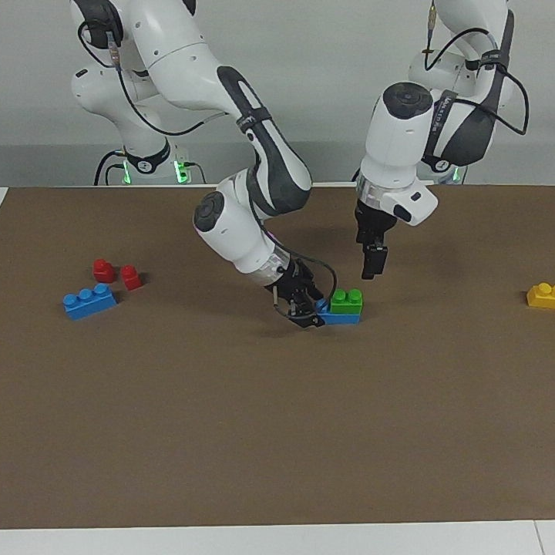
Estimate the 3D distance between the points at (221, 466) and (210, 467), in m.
0.020
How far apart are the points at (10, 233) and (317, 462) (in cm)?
89.4
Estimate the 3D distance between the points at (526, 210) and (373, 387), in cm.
64.5
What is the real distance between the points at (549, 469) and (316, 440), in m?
0.416
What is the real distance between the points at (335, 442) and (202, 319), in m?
0.375
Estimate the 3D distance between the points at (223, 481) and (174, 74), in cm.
68.4
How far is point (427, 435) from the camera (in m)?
0.876
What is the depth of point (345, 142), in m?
1.922
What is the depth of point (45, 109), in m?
1.731
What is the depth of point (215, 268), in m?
1.086
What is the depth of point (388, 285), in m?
1.069
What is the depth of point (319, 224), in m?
1.170
